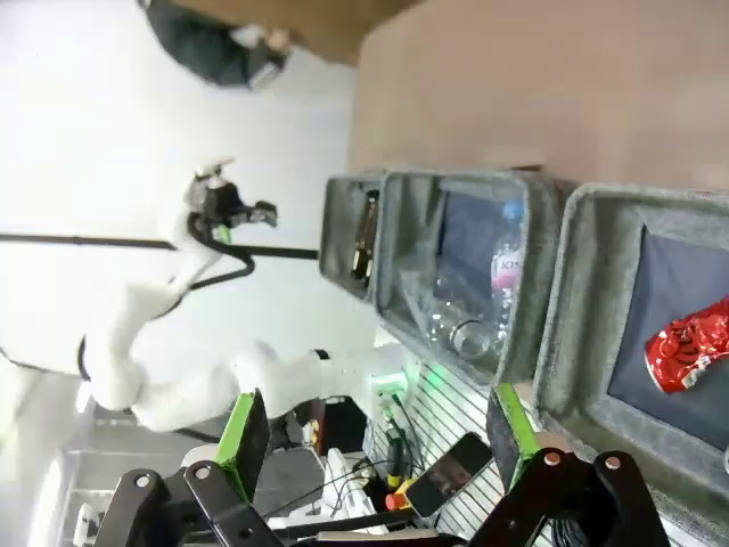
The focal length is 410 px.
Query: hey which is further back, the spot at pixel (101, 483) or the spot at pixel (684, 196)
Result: spot at pixel (101, 483)
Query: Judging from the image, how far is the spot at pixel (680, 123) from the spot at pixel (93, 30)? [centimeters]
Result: 150.7
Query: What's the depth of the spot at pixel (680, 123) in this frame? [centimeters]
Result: 27.6
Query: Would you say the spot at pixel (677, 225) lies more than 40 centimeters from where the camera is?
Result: no
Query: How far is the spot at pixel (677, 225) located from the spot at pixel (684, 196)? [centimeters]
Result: 7.9
